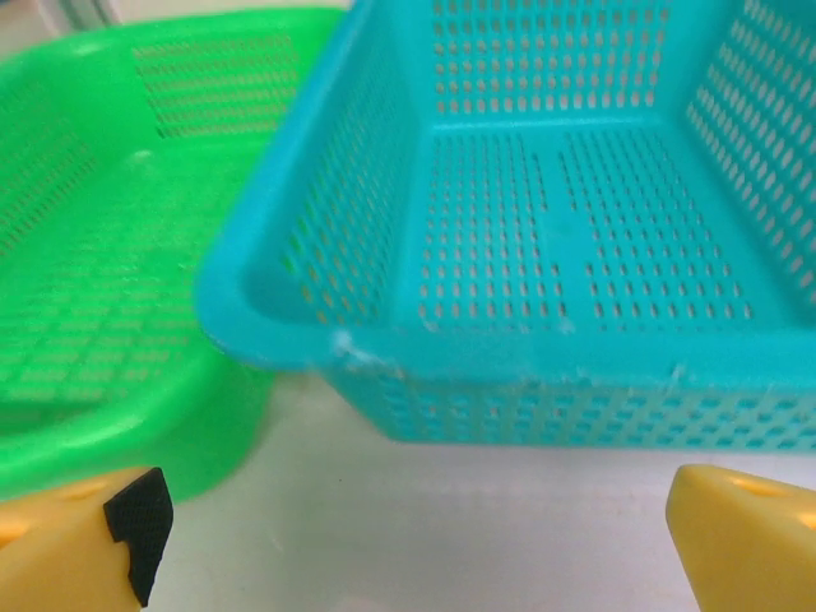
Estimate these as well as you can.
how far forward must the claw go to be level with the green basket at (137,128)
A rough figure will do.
approximately 37 cm
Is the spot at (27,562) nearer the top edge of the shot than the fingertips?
no
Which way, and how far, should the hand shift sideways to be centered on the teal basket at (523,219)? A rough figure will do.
7 cm to the right
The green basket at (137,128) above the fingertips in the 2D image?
yes
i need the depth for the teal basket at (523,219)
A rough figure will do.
approximately 31 cm
